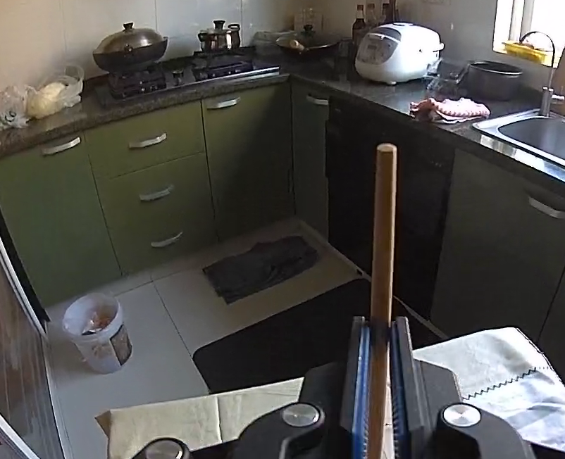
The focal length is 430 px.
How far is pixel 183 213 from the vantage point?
5.872 feet

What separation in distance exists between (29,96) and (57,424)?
3.849 feet

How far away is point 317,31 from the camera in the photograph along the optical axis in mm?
2067

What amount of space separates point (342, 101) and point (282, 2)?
1.007 m

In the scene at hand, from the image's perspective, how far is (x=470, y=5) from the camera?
4.668ft

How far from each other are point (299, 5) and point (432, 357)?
209.2 centimetres

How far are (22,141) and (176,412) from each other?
124.2 centimetres

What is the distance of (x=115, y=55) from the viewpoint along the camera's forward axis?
4.934 ft

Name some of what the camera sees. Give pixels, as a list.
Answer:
- pale wooden chopstick (382, 250)

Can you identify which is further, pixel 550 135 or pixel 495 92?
pixel 495 92

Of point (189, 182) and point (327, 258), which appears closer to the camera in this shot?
point (189, 182)

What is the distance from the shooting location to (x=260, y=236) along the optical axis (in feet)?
6.780

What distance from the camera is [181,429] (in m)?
0.491

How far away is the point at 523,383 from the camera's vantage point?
484 mm

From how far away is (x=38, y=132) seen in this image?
4.390ft

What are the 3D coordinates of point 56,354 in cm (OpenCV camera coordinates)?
(-93.0, 48.3, 152.0)

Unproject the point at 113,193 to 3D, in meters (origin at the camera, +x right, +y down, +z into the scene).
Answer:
(-0.659, -0.135, 1.587)

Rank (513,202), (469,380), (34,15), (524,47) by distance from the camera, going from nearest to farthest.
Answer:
(469,380), (513,202), (524,47), (34,15)
